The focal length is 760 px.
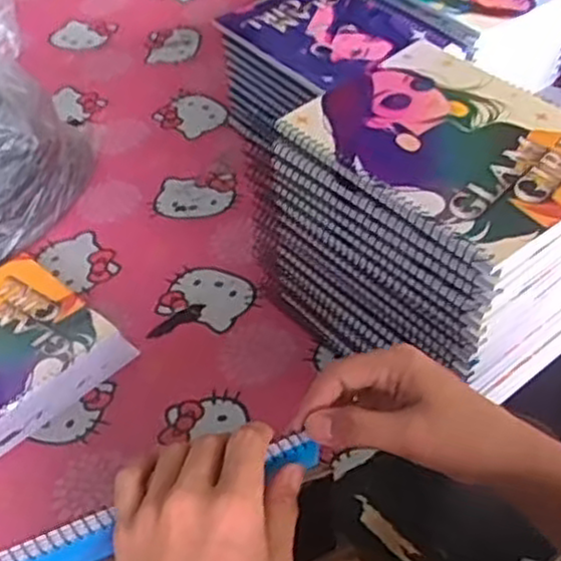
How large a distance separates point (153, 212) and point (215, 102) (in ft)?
0.640

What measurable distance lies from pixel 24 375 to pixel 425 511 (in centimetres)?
33.2

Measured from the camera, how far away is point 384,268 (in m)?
0.515

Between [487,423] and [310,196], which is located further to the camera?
[310,196]

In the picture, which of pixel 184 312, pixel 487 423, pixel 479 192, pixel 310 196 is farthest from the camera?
pixel 184 312

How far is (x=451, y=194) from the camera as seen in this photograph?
0.481m

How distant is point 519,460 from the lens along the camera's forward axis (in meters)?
0.409

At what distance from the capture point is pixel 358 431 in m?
0.394

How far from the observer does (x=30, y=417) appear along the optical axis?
0.607 m

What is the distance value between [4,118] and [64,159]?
83mm

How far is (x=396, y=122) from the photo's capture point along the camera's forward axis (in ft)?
1.757

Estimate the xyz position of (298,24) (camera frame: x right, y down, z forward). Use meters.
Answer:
(0.019, -0.261, 0.807)

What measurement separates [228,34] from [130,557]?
593mm

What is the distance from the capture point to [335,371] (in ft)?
1.373

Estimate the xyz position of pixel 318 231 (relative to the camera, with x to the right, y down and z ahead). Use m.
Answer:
(0.028, -0.035, 0.563)

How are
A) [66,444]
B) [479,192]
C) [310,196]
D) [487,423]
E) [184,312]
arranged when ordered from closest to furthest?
[487,423] < [479,192] < [310,196] < [66,444] < [184,312]

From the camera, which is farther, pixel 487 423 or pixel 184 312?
pixel 184 312

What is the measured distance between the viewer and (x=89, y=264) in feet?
2.435

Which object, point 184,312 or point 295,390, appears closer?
point 295,390

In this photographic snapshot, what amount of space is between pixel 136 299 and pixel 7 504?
22.1 centimetres

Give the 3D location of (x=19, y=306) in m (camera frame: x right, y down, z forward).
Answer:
(-0.229, 0.024, 0.666)

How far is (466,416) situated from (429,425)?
2.4 centimetres

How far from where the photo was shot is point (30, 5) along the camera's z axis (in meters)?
1.132
